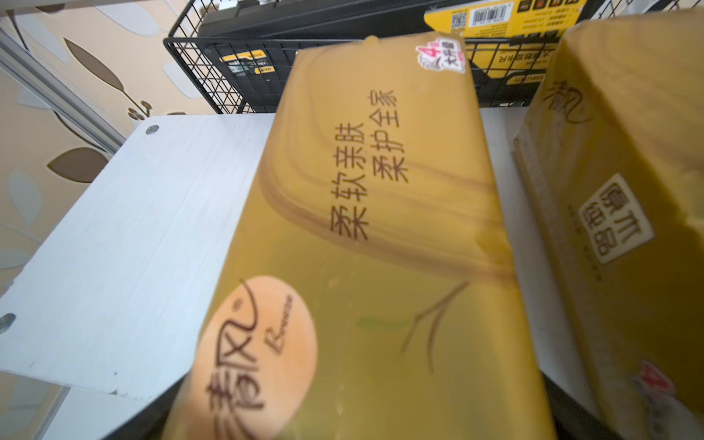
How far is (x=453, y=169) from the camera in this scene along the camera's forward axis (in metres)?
0.075

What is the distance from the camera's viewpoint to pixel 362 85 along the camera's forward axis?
10.0 cm

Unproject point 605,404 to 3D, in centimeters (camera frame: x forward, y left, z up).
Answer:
(9.5, -9.6, -6.9)

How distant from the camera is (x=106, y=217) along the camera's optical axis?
17.9 cm

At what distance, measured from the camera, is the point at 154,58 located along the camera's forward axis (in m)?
0.357

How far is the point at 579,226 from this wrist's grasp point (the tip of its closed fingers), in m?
0.106

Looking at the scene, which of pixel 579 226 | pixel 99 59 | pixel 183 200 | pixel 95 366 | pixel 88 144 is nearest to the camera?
pixel 579 226

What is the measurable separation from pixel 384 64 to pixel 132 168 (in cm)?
22.1

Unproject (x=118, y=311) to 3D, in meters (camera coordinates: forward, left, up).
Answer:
(0.142, 0.138, -0.052)

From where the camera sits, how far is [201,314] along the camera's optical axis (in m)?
0.135

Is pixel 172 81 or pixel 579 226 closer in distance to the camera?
pixel 579 226

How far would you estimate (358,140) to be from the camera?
0.084 m

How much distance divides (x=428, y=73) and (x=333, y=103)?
0.131ft

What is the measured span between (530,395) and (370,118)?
0.083 m

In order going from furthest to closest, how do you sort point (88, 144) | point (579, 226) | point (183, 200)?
point (88, 144), point (183, 200), point (579, 226)

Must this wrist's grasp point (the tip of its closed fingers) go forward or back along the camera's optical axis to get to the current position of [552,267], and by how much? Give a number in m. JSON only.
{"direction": "forward", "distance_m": 0.034}

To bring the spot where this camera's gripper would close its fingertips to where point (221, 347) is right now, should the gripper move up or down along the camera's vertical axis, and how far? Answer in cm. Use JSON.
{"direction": "up", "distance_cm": 2.4}

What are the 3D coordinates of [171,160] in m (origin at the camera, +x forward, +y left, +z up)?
(0.200, 0.151, 0.042)

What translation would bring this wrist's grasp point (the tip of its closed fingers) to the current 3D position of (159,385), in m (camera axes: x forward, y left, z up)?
(0.026, 0.098, -0.027)

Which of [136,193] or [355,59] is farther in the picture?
[136,193]

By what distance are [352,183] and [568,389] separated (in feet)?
0.403

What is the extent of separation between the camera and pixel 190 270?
14.9cm

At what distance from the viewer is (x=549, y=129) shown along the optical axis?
0.414 ft

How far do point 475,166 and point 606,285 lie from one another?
2.81 inches

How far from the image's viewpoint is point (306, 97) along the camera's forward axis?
0.101 m

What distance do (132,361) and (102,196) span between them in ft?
0.434

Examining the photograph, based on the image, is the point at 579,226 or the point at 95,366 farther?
the point at 95,366
